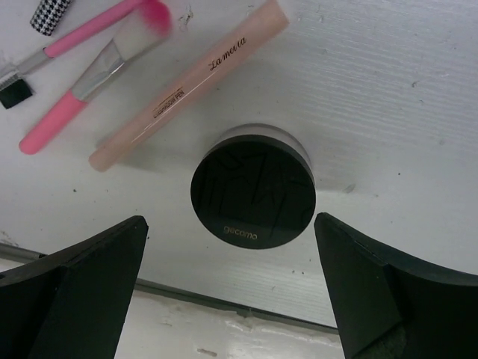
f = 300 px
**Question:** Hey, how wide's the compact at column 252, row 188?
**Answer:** 60 millimetres

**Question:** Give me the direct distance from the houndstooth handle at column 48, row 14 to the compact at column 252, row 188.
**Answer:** Roughly 128 millimetres.

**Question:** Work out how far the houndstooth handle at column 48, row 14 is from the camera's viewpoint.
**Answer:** 139 millimetres from the camera.

